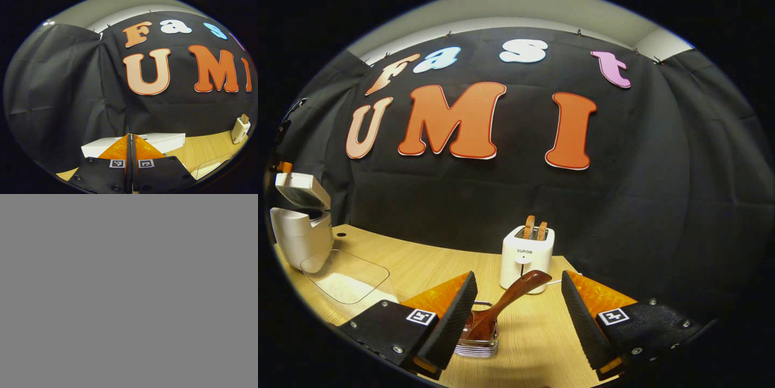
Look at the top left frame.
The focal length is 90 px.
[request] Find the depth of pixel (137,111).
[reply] 0.610 m
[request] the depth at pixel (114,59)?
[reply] 0.687 m
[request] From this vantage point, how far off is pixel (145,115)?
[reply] 0.565 m
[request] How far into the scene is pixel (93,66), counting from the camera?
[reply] 0.704 m
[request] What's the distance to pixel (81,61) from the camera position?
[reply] 0.602 m
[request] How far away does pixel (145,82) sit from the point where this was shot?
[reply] 0.501 m
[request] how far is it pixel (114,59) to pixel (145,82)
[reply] 0.408 m
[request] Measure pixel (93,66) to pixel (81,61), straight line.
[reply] 0.130 m
